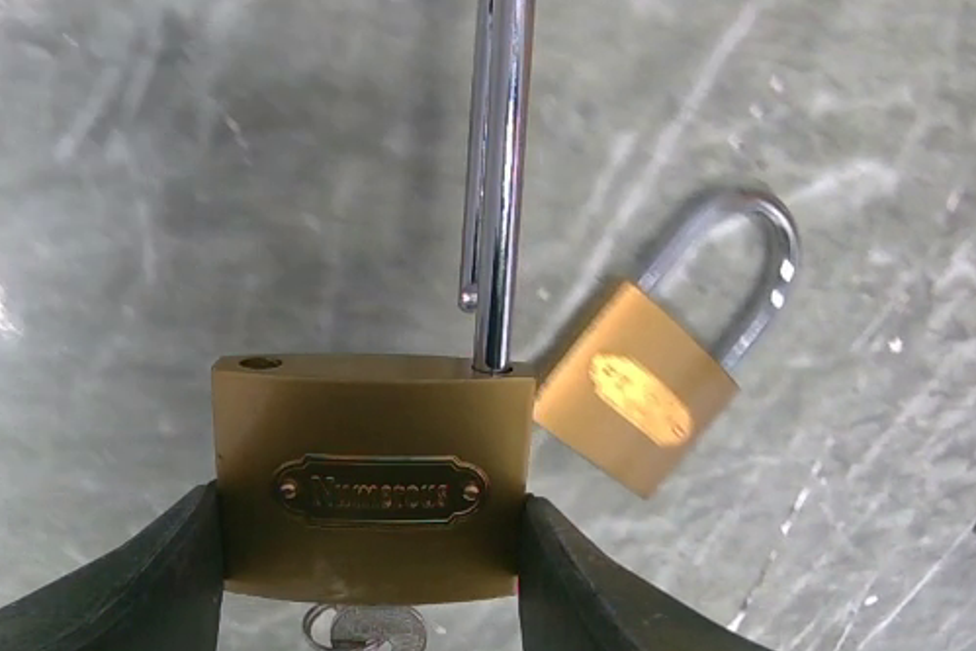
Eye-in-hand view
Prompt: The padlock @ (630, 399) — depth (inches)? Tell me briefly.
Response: The distance from the camera to the padlock @ (630, 399) is 9.4 inches.

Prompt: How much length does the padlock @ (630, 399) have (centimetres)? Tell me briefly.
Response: The true length of the padlock @ (630, 399), not its pixel size, is 10.5 centimetres.

